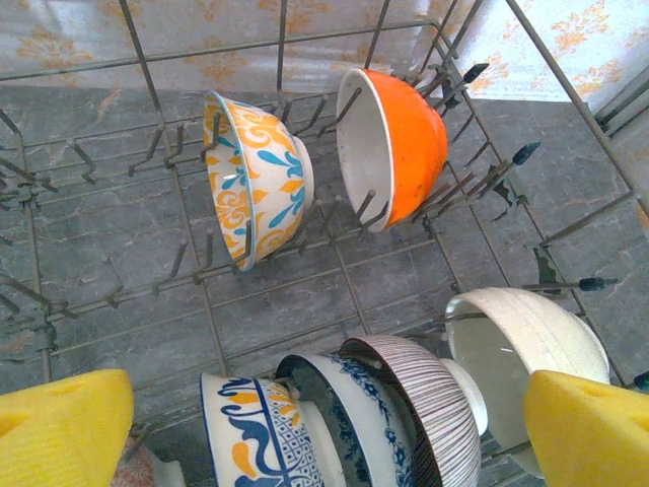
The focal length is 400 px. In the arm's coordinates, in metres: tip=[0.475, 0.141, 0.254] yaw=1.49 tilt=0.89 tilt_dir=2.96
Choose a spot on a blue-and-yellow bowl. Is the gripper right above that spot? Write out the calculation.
Blue-and-yellow bowl: at (248, 436)
Spot straight below the gripper: (302, 405)
Gap right in the image ≈ -0.024 m
Gap up in the image ≈ -0.014 m
Image right, in the arm's axes = (cos(yaw), sin(yaw)) = (cos(1.49), sin(1.49)) = (0.081, 0.997)
Image up, in the arm's axes = (-sin(yaw), cos(yaw)) = (-0.997, 0.081)
Move = gap right · image right + gap up · image up = -0.024 · (0.081, 0.997) + (-0.014) · (-0.997, 0.081) = (0.012, -0.025) m
Target = tip + move = (0.475, 0.141) + (0.012, -0.025) = (0.487, 0.116) m
Length of the move = √(0.012² + (-0.025)²) = 0.028 m
Lined up (within 0.02 m)? 0.028 ≥ 0.02, so no
